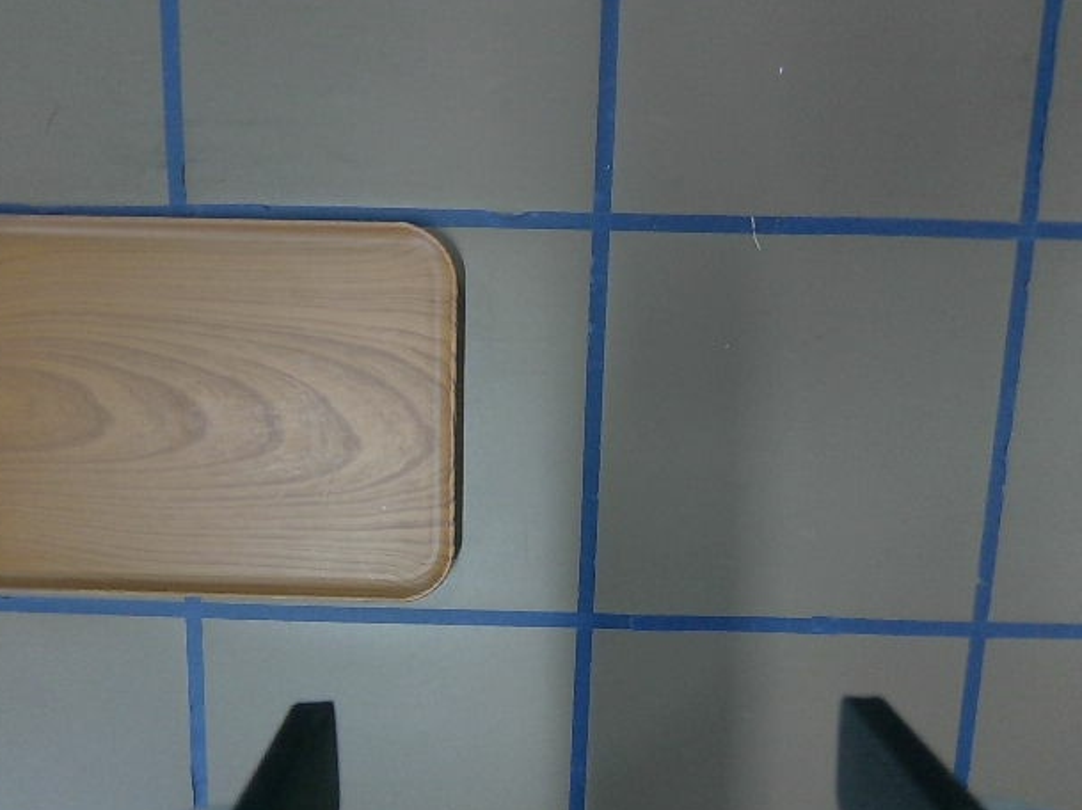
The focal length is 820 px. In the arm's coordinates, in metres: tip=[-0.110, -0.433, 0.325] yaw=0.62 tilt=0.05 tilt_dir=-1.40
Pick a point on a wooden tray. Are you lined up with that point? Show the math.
Wooden tray: at (203, 404)
Going straight down, the gripper lands at: (551, 438)
Gap right in the picture ≈ -0.207 m
Gap up in the picture ≈ 0.022 m
Picture right, in the arm's axes = (cos(yaw), sin(yaw)) = (cos(0.62), sin(0.62)) = (0.814, 0.581)
Picture up, in the arm's axes = (-sin(yaw), cos(yaw)) = (-0.581, 0.814)
Move = gap right × picture right + gap up × picture up = -0.207 × (0.814, 0.581) + 0.022 × (-0.581, 0.814) = (-0.181, -0.102) m
New position = tip + move = (-0.110, -0.433) + (-0.181, -0.102) = (-0.291, -0.535) m
Length of the move = √((-0.181)² + (-0.102)²) = 0.208 m
Lined up (within 0.02 m)? 0.208 ≥ 0.02, so no
